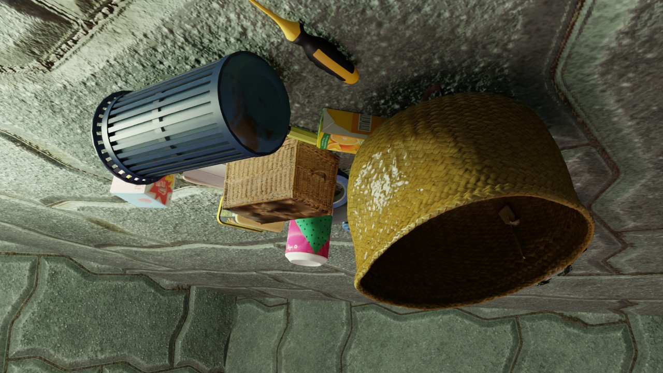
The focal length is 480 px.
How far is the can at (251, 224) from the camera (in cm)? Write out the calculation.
Edges: (218, 206), (281, 231)
True size ≈ 15.9 cm
Apparent size = √((281 − 218)² + (231 − 206)²) = 68 px
Depth = focal length × true size ÷ apparent size = 480 × 15.9 ÷ 68 = 112.2 cm
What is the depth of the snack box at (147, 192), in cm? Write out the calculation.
Edges: (110, 191), (172, 191)
True size ≈ 12.5 cm
Apparent size = 172 − 110 = 62 px
Depth = focal length × true size ÷ apparent size = 480 × 12.5 ÷ 62 = 96.8 cm
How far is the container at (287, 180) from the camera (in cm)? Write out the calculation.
Edges: (224, 180), (335, 180)
True size ≈ 20.1 cm
Apparent size = 335 − 224 = 111 px
Depth = focal length × true size ÷ apparent size = 480 × 20.1 ÷ 111 = 86.9 cm
